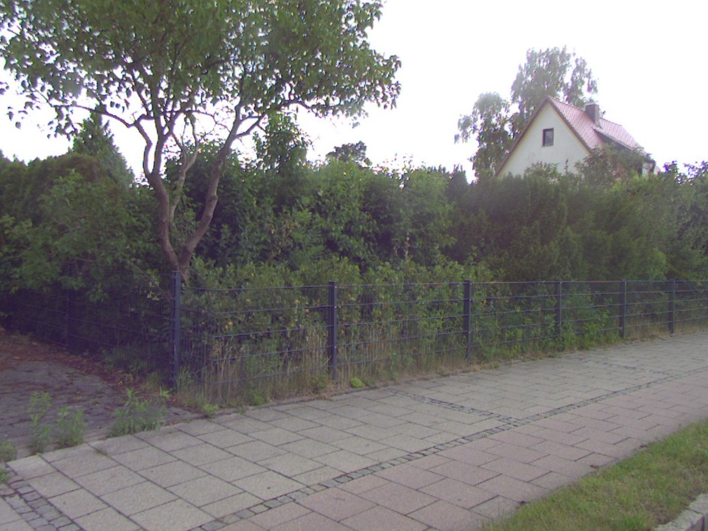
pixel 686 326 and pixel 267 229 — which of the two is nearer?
pixel 267 229

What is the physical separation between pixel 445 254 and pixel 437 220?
1252 mm

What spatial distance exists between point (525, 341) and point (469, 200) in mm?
2908

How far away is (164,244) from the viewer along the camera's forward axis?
789 centimetres

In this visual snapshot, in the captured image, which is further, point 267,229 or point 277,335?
point 267,229

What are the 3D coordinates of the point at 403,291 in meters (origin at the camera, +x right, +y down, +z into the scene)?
(0.64, 0.33, 8.63)

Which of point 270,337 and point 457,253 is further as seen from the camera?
point 457,253

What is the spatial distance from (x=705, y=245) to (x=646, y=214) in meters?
3.10

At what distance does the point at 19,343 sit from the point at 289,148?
4509 mm

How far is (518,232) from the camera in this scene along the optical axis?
11.8 metres

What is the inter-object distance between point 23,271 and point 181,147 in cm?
263

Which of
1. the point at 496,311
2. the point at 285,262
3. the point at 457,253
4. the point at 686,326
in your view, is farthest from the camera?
the point at 686,326

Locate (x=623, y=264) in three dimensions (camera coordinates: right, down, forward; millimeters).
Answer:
(5013, -22, 12881)

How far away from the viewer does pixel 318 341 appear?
6.96 m

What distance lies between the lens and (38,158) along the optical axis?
9.59 m

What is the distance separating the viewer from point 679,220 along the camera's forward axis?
1614 cm

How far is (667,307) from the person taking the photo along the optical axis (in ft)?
49.6

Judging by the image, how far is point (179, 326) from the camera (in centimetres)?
588

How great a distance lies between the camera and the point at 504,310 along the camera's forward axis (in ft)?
31.8

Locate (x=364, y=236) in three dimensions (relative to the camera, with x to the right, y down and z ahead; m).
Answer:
(0.14, -0.41, 9.49)

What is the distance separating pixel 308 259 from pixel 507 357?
3059mm

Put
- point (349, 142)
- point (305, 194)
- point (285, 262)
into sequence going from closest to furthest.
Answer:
1. point (285, 262)
2. point (305, 194)
3. point (349, 142)

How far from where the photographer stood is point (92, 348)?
7897 mm
